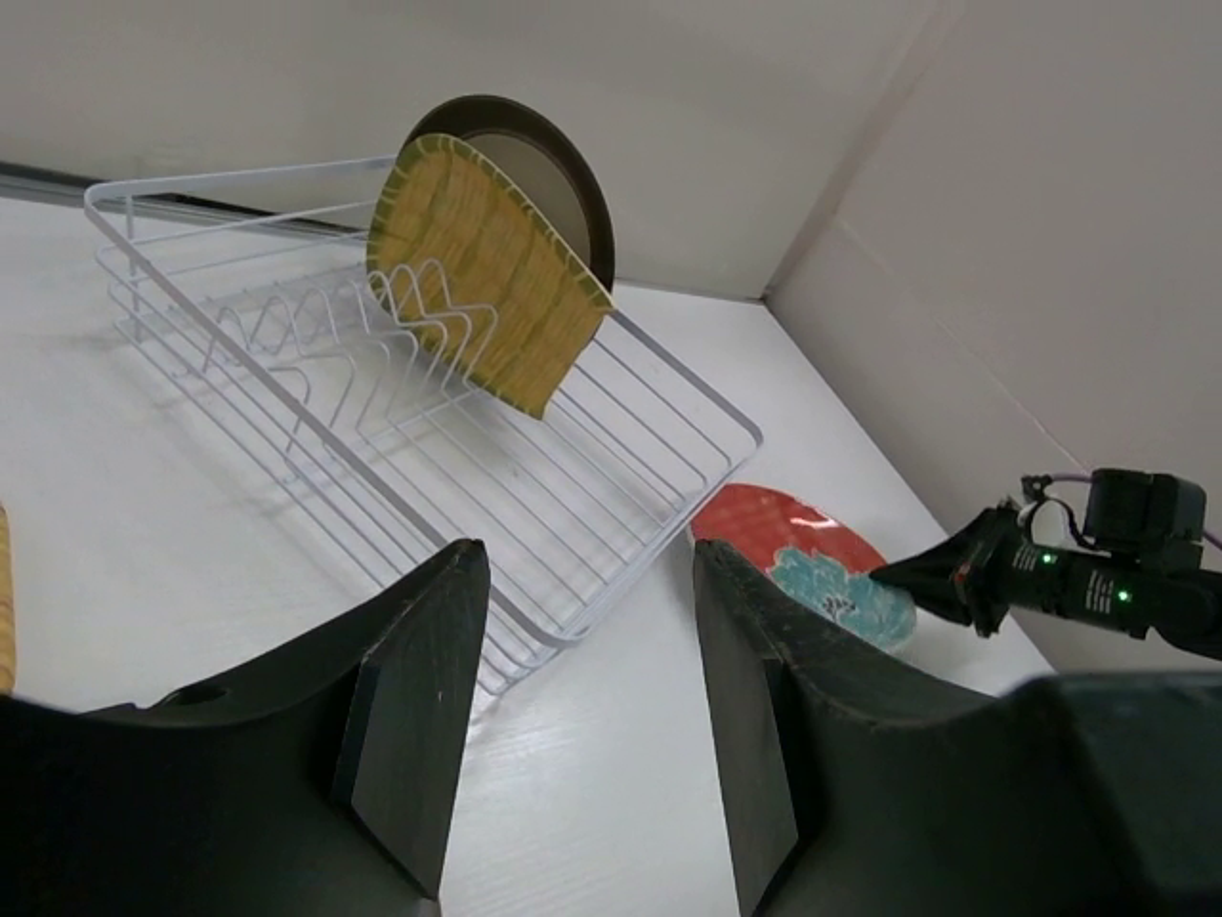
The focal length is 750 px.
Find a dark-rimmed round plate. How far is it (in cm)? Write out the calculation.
Pixel: (527, 148)
Endpoints: (442, 103), (612, 230)
Apparent size = √((612 - 442)² + (230 - 103)²) = 212 px
Real size ≈ 15.7 cm
Distance from the camera = focal length × real size / apparent size = 750 × 15.7 / 212 = 55.5 cm
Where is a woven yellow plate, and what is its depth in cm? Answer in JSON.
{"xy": [451, 209], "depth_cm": 55.6}
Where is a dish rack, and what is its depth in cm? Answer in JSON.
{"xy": [375, 440], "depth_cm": 55.7}
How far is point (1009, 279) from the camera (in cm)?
83.9
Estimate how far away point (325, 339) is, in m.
0.605
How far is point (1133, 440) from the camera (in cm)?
75.1
